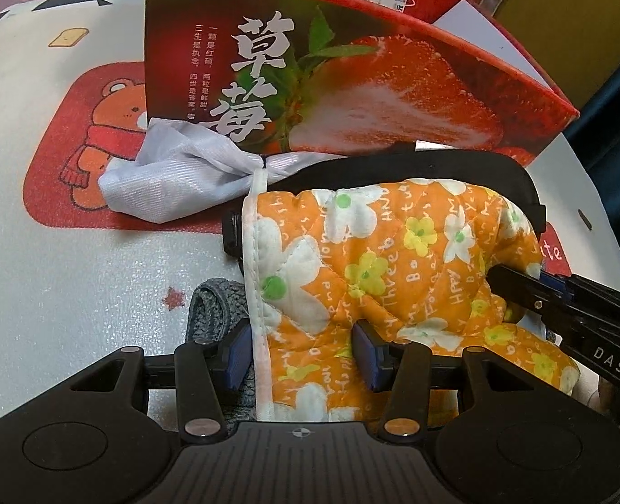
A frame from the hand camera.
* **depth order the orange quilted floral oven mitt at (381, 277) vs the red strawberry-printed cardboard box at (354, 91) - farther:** The red strawberry-printed cardboard box
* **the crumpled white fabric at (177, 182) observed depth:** 6.6 inches
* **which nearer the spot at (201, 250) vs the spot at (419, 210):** The spot at (419, 210)
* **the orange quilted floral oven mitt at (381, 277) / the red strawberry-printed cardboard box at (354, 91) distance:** 4.1 inches
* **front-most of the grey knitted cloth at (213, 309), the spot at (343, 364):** The spot at (343, 364)
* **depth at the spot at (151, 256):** 6.8 inches
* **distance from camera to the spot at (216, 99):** 6.6 inches
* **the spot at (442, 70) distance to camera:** 6.4 inches
